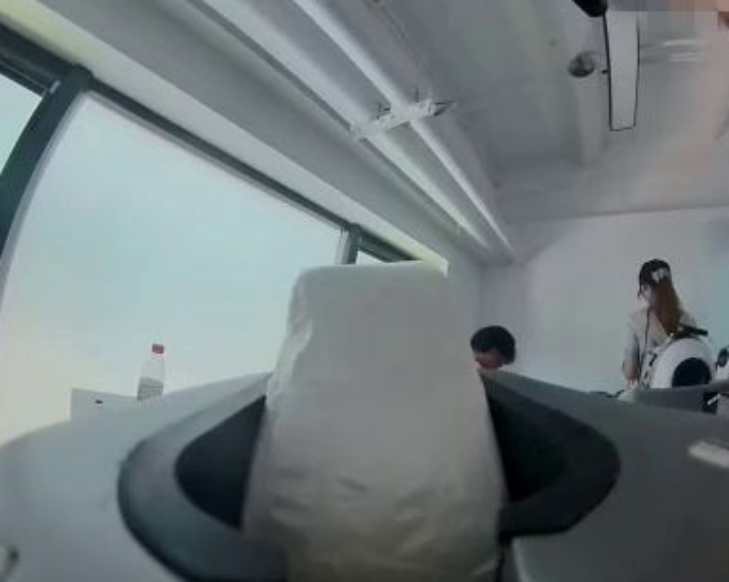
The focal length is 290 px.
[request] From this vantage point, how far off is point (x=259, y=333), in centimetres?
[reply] Depth: 152.3 cm.
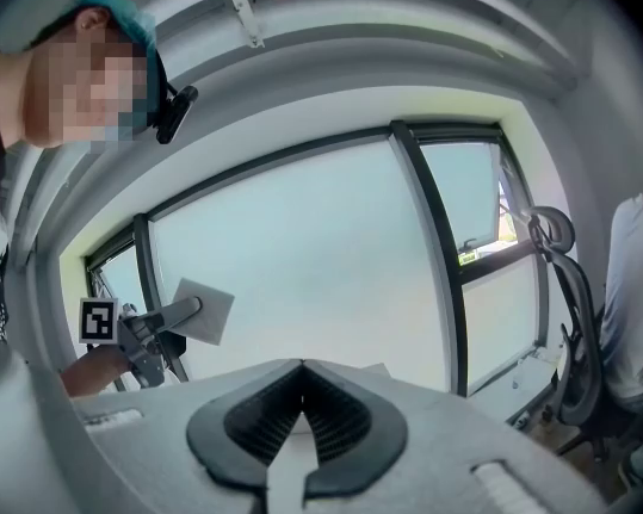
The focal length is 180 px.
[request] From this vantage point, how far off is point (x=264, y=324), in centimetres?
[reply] Depth: 89.6 cm.
